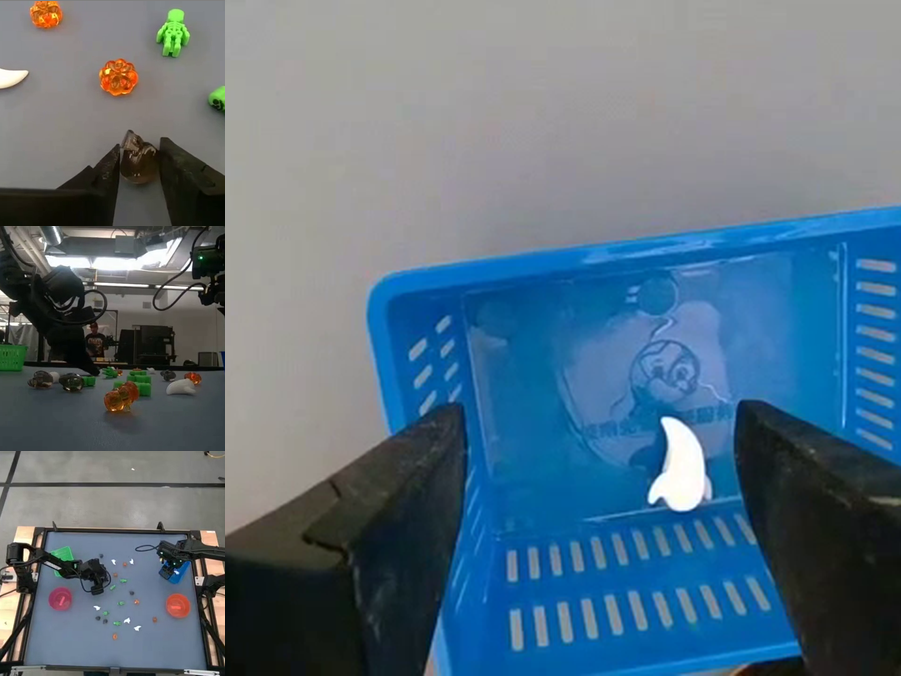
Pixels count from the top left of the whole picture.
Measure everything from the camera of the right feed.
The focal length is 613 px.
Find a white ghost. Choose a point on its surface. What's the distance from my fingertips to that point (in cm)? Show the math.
Where the fingertips would meet: pixel (597, 442), depth ≈ 10.9 cm
White ghost: pixel (676, 466), depth ≈ 19.9 cm
Forward = object depth - fingertip depth = 19.9 - 10.9 = 9.0 cm
Right of the fingertips ≈ 3.5 cm
Down from the fingertips ≈ 2.3 cm
Straight-line distance = sqrt(forward^2 + right^2 + down^2) = sqrt(9.0^2 + 3.5^2 + 2.3^2) = 9.9 cm
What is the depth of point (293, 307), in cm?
18.4
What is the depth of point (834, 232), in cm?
13.1
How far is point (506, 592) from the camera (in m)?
0.186
